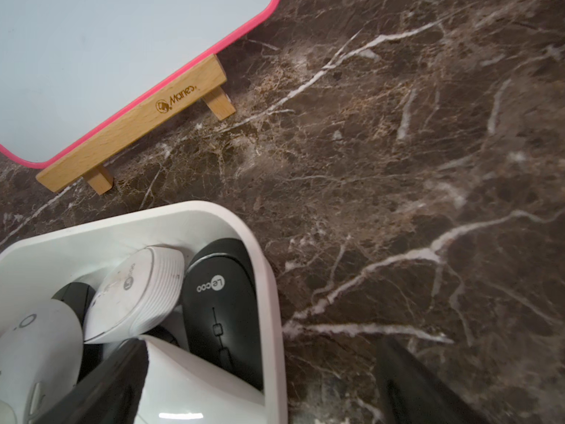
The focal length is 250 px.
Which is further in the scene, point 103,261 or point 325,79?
point 325,79

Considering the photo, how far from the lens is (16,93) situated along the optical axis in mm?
175

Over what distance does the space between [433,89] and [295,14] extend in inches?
6.17

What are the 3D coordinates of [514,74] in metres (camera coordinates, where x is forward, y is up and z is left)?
(0.189, 0.090, -0.159)

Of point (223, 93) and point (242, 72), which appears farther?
point (242, 72)

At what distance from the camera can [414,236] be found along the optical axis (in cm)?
17.3

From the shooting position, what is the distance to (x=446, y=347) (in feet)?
0.50

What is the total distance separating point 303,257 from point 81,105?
0.22 meters

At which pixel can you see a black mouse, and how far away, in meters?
[220,296], 0.149 meters

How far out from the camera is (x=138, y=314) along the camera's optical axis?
147mm

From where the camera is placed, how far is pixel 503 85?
0.618ft

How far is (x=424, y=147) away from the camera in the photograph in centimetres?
18.8

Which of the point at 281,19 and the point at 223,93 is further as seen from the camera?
the point at 281,19

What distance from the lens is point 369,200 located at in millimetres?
186

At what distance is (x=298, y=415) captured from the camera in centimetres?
15.8

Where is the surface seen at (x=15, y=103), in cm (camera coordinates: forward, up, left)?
(17.8, 8.3, 22.0)

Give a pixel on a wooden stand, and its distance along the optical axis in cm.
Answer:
[136, 124], 19.4 cm

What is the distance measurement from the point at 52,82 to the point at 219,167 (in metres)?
0.15

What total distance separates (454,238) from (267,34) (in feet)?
0.80
